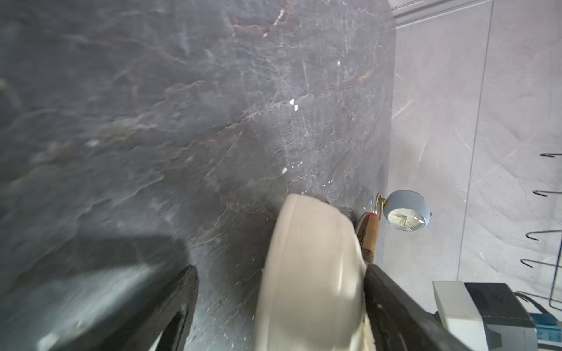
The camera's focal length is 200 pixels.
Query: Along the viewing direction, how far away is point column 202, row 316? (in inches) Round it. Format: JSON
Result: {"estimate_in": 4}
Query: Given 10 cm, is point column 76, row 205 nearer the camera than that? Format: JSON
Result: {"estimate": true}
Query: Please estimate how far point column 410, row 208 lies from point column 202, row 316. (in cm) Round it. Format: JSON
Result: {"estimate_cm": 44}
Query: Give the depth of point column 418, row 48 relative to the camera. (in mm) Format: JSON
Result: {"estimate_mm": 521}
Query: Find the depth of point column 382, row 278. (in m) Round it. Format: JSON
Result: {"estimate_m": 0.09}
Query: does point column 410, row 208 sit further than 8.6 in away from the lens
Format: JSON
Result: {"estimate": true}
